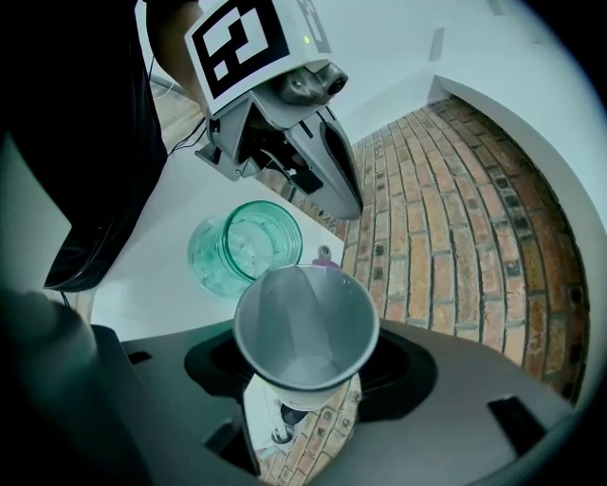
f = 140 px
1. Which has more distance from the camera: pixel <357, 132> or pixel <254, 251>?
Seen from the camera, of pixel <254, 251> and pixel <357, 132> the further one is pixel <357, 132>.
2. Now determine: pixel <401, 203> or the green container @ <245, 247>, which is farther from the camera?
Looking at pixel <401, 203> and the green container @ <245, 247>, the one further back is pixel <401, 203>.
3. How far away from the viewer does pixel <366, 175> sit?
The distance between the lens and pixel <366, 175> is 64.4 centimetres.
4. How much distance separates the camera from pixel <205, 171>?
From where the picture was taken, pixel <205, 171> is about 27.6 centimetres away.
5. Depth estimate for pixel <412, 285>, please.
The distance between the lens and pixel <412, 285> is 31.5 centimetres.
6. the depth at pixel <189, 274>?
The depth of pixel <189, 274> is 23.5 centimetres.
